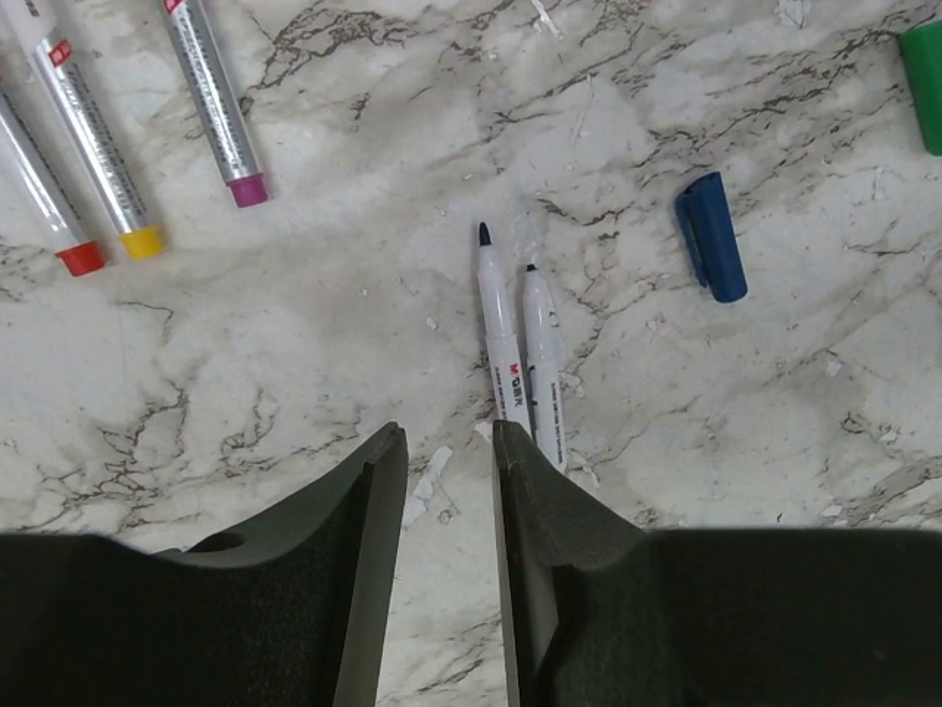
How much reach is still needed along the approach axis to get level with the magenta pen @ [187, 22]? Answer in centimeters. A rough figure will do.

~7 centimeters

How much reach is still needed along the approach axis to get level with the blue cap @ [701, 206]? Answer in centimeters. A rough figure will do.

~7 centimeters

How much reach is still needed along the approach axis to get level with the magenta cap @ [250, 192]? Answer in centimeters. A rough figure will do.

~6 centimeters

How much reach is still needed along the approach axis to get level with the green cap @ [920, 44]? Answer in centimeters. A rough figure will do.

~10 centimeters

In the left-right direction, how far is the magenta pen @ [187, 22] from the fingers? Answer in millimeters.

64 millimeters left

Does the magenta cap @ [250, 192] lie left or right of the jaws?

Left

